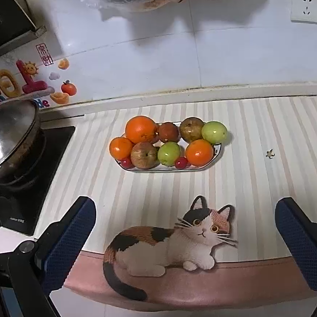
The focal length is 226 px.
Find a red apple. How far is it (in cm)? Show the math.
Location: (144, 155)
Edges: (142, 142), (145, 169)
Size in the image = √((145 - 142)² + (169 - 142)²) = 27 px
Physical size ≈ 6.4 cm
Depth = focal length × physical size / size in the image = 226 × 6.4 / 27 = 53.6 cm
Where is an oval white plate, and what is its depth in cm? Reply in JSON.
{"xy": [216, 151], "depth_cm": 53.1}
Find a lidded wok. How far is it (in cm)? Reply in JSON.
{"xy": [4, 135], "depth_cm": 48.0}
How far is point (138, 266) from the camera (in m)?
0.390
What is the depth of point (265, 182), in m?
0.479
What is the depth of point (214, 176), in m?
0.513
